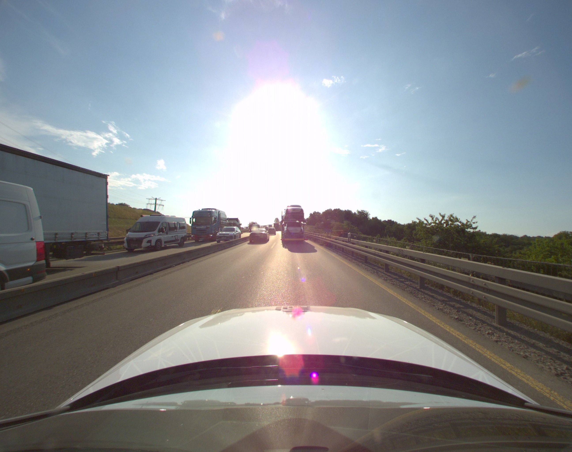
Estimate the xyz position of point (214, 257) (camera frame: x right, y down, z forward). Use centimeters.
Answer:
(-407, 170, 1148)

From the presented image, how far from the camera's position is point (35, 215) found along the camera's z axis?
4.80 meters

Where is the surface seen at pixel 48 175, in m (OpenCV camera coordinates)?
(-8.32, -1.69, 7.39)

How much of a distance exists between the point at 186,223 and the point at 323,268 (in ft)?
50.5

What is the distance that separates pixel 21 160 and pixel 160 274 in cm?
543

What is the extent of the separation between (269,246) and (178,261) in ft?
29.7

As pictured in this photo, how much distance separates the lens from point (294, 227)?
1994 cm

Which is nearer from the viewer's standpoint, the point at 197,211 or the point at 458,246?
the point at 458,246

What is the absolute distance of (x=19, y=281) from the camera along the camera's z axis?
4.42 metres

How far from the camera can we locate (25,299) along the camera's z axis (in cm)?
384

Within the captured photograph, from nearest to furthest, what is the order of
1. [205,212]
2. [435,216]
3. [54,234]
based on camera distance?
[54,234], [435,216], [205,212]

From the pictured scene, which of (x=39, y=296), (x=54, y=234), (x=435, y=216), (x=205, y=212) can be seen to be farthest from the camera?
(x=205, y=212)

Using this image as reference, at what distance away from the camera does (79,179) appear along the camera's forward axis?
8.45 m

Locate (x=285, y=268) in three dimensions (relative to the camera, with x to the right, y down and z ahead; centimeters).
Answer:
(-16, 159, 788)

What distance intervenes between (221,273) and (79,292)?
3.40 meters

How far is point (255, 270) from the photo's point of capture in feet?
25.3

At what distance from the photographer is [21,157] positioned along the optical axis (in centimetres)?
659

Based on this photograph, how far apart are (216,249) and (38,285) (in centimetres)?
969

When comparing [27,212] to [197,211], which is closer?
[27,212]

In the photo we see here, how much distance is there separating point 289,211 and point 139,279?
14.3 m

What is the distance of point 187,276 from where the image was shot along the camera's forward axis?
6.74m

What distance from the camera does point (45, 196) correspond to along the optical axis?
5075mm

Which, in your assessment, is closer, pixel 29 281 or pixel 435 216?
pixel 29 281
